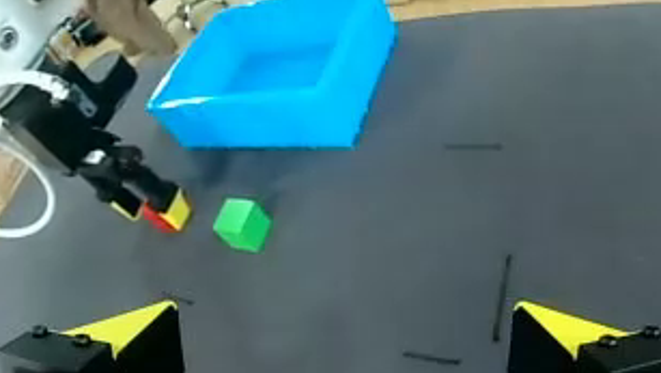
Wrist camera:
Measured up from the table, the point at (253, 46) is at 1.9 centimeters.
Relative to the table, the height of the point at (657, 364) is 17.8 centimeters.
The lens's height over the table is 26.5 centimeters.
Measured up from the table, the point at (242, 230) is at 2.4 centimeters.
